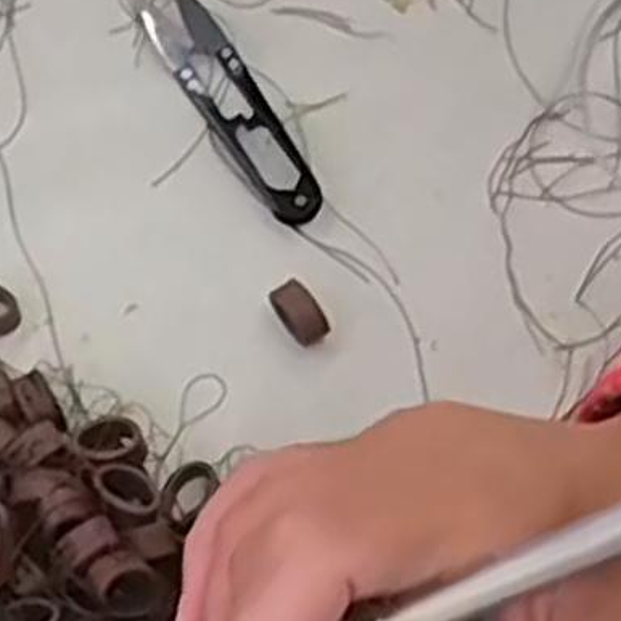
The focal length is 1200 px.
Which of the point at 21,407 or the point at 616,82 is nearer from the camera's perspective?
the point at 21,407

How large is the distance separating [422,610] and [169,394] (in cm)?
16.0

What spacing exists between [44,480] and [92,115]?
0.138m

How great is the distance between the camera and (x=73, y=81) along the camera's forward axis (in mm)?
409

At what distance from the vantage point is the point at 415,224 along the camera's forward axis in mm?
393

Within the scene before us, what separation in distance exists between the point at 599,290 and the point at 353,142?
0.307ft

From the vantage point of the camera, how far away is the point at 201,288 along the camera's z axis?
1.262 feet

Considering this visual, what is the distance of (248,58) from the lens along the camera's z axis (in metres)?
0.410

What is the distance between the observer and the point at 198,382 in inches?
14.64

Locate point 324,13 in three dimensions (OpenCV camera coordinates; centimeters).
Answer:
(0.4, -10.4, 42.4)

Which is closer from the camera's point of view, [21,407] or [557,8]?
[21,407]

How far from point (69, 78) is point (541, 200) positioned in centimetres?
16.4

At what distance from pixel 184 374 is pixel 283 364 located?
31mm

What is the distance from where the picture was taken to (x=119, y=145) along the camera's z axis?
0.401 m

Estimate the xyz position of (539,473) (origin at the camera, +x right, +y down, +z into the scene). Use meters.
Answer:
(0.045, 0.032, 0.239)

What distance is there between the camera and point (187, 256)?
0.389 meters

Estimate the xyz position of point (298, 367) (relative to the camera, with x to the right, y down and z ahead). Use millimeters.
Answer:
(-4, 18, 373)

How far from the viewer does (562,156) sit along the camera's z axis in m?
0.406

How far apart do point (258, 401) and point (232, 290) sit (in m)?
0.039

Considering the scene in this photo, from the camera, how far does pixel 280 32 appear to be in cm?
41.7
